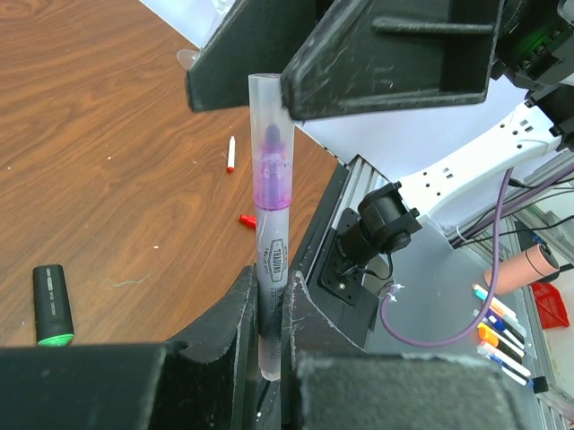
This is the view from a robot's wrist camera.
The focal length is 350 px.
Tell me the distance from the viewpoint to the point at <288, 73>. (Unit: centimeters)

8.8cm

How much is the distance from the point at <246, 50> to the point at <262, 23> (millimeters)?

13mm

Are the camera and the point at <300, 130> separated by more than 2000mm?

no

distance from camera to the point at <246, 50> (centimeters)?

13.1cm

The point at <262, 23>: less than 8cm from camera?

no

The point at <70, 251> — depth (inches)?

14.3in

